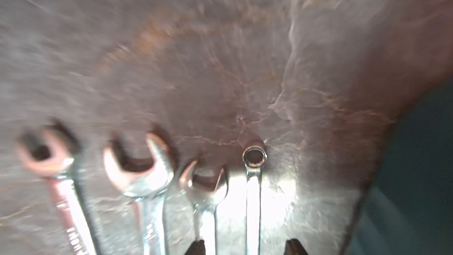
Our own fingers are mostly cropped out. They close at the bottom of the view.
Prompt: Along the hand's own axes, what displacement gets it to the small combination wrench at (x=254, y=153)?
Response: right by 5 millimetres; up by 31 millimetres; forward by 30 millimetres

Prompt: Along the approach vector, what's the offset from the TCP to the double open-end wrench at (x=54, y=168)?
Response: 24 millimetres

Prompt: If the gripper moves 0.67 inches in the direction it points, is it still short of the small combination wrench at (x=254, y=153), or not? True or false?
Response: true

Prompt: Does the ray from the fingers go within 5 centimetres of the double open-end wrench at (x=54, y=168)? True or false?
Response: false

